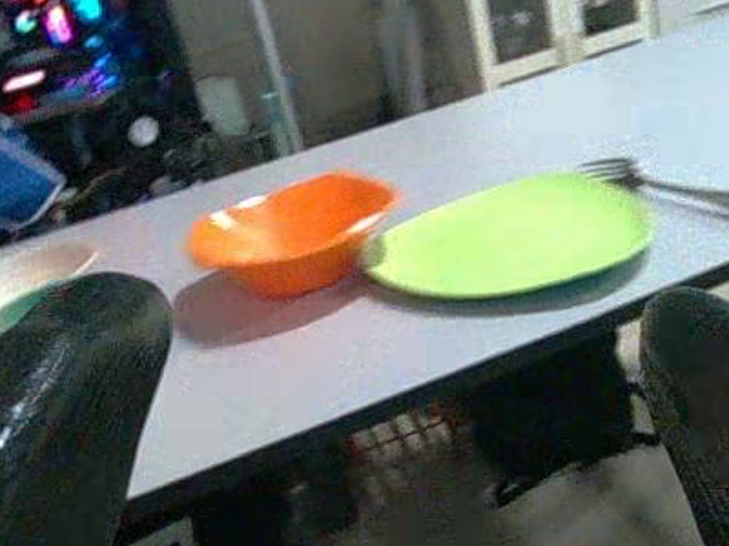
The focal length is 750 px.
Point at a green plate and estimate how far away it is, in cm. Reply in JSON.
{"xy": [540, 232], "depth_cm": 58.2}
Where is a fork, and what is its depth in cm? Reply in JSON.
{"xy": [620, 170], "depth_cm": 64.2}
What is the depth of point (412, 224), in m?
0.642
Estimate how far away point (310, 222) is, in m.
0.670
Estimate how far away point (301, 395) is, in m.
0.445
